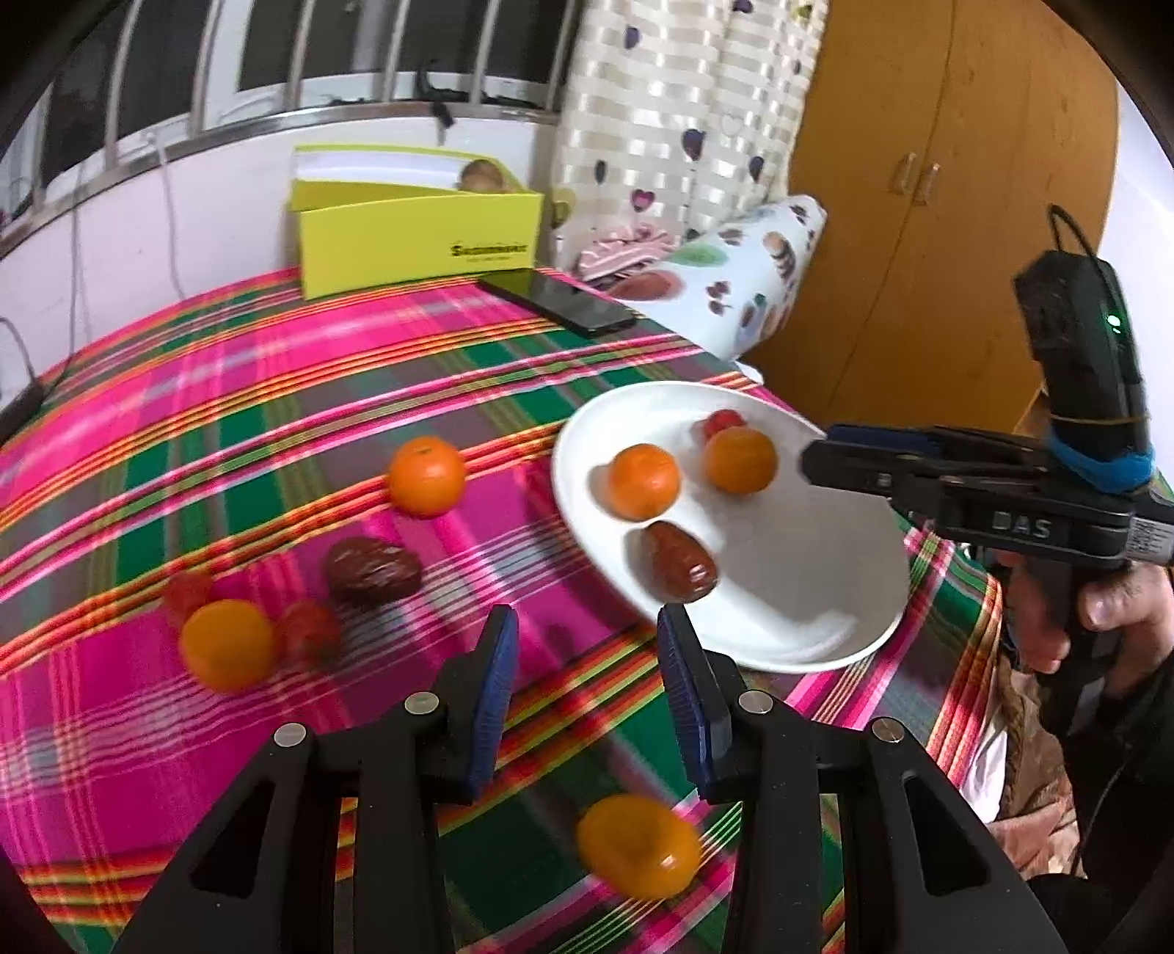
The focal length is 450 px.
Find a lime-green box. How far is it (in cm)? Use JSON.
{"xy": [365, 233], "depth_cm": 35.0}
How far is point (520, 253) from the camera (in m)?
0.470
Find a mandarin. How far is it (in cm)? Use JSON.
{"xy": [642, 475], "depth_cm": 19.9}
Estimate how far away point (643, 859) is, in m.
0.092
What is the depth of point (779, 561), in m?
0.211
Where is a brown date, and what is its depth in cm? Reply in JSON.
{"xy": [682, 571], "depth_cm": 17.1}
